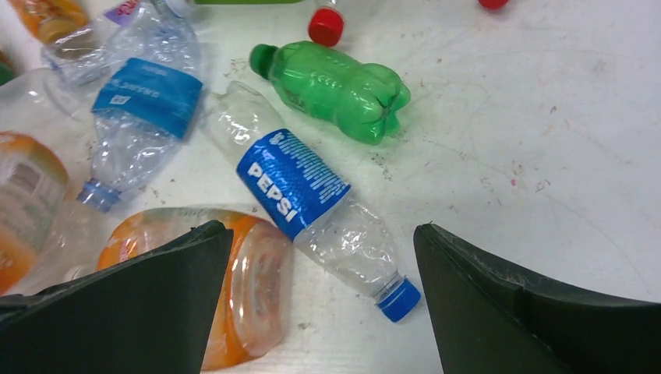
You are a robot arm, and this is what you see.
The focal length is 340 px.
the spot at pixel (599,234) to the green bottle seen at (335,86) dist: 22.6 cm.
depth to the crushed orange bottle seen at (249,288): 23.5 cm.
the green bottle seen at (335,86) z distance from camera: 25.7 cm.
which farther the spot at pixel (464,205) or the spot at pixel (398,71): The spot at pixel (398,71).
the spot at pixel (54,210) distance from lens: 28.9 cm.
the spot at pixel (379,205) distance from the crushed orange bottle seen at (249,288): 12.4 cm.
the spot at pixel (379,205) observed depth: 28.7 cm.
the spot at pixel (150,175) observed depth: 33.9 cm.
